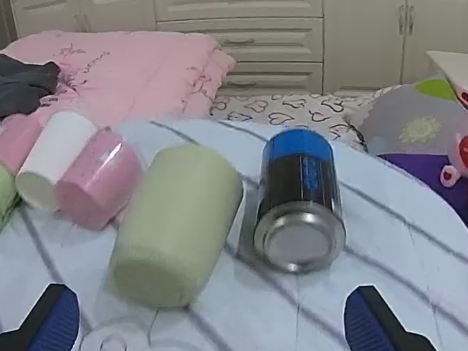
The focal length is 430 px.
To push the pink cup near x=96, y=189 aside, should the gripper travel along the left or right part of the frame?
left
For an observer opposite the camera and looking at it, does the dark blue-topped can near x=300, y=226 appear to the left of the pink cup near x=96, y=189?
yes
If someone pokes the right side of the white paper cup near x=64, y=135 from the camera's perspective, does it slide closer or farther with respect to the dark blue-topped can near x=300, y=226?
farther
